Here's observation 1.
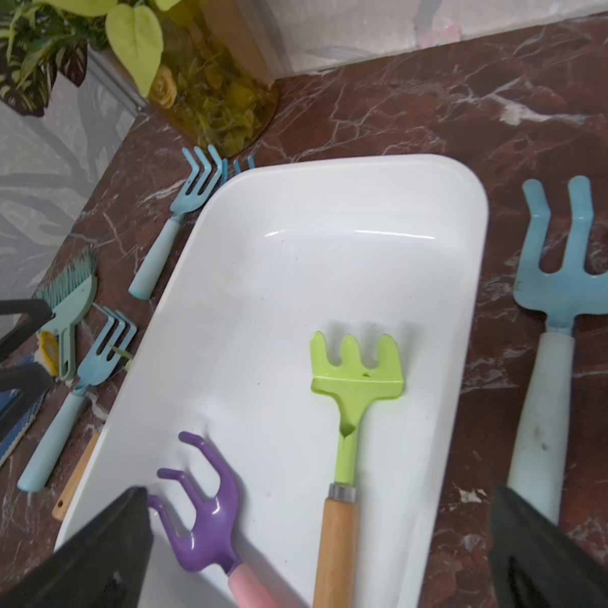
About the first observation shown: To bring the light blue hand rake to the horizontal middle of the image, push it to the left.
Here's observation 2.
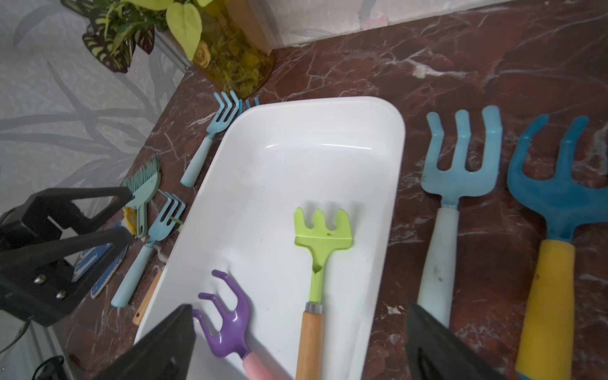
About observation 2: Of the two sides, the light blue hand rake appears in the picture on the right.
